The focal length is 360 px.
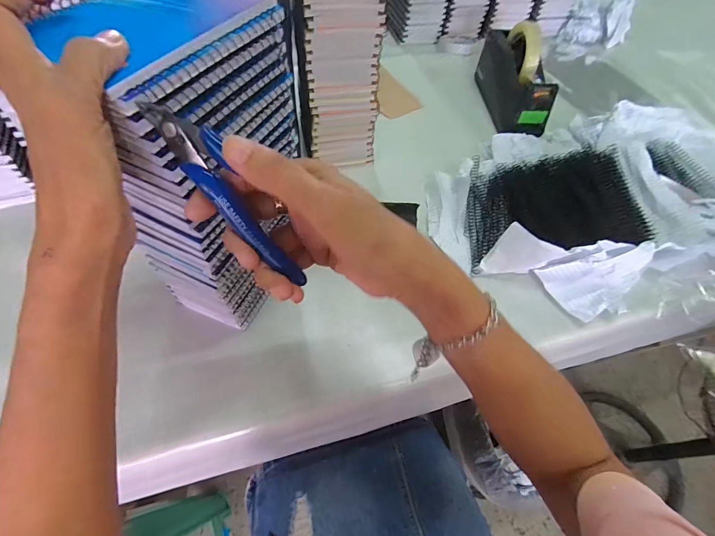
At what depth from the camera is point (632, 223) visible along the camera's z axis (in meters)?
0.44

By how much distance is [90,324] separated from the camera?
190 mm

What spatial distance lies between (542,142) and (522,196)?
5.05 inches

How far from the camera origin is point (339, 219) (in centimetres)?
17.9

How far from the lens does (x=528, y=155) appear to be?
0.55m

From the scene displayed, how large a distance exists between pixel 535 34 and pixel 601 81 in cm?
29.1

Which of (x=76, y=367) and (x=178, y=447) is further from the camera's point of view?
(x=178, y=447)

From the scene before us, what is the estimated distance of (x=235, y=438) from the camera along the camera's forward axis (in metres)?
0.37

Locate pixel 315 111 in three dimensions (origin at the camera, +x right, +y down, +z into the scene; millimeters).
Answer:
(-55, -207, 473)

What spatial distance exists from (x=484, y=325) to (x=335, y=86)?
1.224ft

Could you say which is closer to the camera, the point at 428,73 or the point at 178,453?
the point at 178,453

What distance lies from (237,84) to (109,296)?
6.06 inches

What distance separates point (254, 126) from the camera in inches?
10.60

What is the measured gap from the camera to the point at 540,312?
43.3 centimetres

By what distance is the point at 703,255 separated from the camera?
448mm

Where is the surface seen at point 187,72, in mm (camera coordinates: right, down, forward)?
(-95, -110, 202)

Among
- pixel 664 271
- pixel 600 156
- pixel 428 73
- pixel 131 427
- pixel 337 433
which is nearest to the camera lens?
pixel 131 427

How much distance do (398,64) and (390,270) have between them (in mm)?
653

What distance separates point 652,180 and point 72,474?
0.71m

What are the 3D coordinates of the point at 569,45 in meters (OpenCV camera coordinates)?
(0.468, -0.490, 0.775)

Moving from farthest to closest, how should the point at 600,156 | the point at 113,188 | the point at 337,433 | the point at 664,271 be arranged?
the point at 600,156 > the point at 664,271 > the point at 337,433 > the point at 113,188

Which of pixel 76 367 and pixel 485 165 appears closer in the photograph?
pixel 76 367

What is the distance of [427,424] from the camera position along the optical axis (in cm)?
54.2
